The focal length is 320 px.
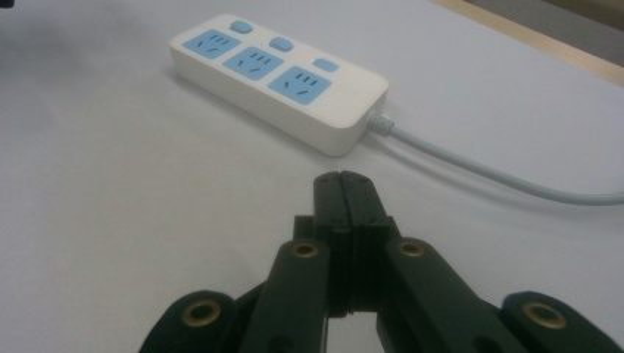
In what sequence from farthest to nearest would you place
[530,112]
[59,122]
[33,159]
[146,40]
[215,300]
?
1. [146,40]
2. [530,112]
3. [59,122]
4. [33,159]
5. [215,300]

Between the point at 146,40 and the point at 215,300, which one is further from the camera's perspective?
the point at 146,40

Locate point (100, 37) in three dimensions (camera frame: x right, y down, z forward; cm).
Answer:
(-19.6, -13.0, 29.6)

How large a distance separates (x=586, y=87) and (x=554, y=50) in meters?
0.098

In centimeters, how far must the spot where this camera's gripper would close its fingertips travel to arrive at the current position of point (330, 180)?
0.8

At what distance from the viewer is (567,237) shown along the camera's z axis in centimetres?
19.6

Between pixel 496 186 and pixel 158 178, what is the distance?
8.85 inches

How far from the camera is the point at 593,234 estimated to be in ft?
0.653

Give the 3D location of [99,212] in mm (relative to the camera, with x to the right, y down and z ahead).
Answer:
(-123, 21, 185)

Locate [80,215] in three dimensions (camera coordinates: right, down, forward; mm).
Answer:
(-133, 23, 183)

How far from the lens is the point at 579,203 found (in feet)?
0.655

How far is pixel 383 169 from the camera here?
0.220 metres

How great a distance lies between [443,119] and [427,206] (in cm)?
9.0

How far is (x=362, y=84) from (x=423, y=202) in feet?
0.304

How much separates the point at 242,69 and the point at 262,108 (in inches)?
1.26

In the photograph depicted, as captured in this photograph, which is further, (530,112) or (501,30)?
(501,30)

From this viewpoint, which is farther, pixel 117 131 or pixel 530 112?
pixel 530 112

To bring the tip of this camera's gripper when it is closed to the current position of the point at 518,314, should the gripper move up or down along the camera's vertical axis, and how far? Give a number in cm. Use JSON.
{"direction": "down", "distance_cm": 1.7}

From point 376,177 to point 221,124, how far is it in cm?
11.8

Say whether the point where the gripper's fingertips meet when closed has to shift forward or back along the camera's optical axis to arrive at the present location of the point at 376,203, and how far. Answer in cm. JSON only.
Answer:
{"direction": "back", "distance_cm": 2.1}

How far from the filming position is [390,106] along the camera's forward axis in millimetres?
262

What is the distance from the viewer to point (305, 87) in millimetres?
222

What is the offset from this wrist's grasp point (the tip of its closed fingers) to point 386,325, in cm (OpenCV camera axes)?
(0.8, 2.8, -3.9)

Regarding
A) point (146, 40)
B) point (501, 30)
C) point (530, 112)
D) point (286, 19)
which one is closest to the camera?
point (530, 112)

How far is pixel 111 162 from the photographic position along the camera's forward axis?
0.208 m

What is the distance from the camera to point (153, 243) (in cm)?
17.6

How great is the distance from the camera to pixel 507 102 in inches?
10.89
